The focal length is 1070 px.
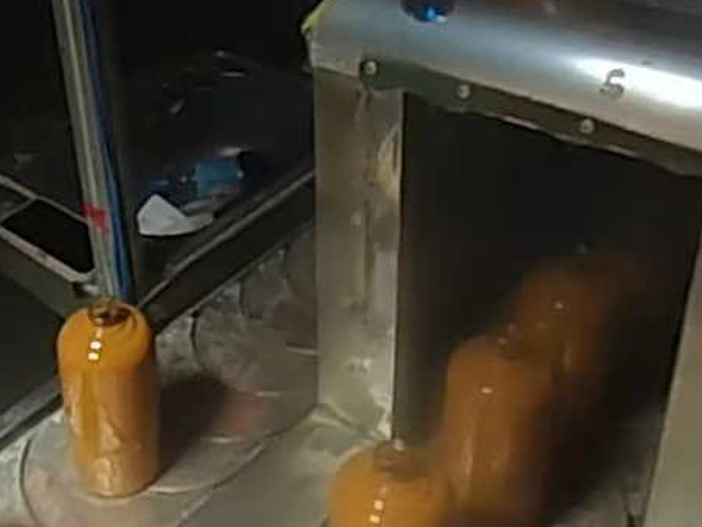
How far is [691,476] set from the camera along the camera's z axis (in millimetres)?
841

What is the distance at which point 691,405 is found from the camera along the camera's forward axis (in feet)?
2.631

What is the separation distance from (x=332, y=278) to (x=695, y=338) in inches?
11.86

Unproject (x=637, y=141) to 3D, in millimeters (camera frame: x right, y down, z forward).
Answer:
(177, -78, 712)

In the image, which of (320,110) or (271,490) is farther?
(271,490)

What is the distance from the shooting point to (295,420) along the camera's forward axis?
3.458 feet

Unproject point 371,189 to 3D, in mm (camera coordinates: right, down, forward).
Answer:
(15, -58, 862)

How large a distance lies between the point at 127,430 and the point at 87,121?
325 millimetres

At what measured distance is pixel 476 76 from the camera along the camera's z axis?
0.754 m

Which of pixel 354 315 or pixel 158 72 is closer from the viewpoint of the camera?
pixel 354 315

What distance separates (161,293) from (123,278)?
0.157 ft

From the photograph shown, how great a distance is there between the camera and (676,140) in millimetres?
699

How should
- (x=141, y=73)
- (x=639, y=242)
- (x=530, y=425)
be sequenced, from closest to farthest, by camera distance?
1. (x=530, y=425)
2. (x=639, y=242)
3. (x=141, y=73)

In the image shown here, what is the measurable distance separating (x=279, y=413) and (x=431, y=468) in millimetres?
307

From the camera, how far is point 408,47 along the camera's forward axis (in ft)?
2.537

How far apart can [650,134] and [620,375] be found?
0.433 meters

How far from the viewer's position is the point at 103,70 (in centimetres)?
105.1

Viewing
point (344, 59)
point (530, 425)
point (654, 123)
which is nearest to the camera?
point (654, 123)

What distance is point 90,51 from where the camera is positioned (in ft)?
3.379

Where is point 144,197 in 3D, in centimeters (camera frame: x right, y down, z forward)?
(-30.4, -9.5, 157.5)

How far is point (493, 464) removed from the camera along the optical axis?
907 millimetres

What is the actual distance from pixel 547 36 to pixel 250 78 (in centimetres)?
104.2

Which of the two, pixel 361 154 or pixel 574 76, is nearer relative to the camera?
pixel 574 76
